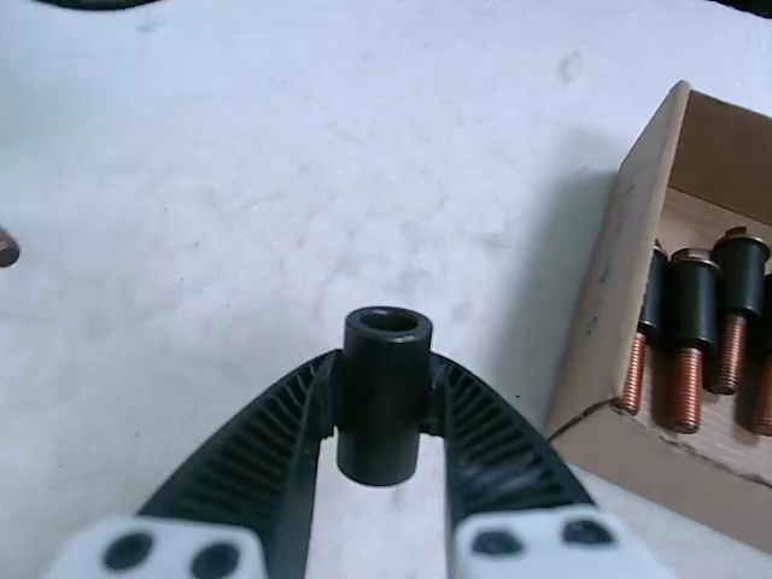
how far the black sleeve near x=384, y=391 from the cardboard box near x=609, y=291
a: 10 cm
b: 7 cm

a: 10 cm

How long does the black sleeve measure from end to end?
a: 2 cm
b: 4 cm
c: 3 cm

b: 4 cm

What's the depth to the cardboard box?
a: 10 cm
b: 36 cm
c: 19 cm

c: 19 cm

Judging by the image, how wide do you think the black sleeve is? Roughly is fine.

2 cm

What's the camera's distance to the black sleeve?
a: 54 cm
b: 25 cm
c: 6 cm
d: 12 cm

d: 12 cm

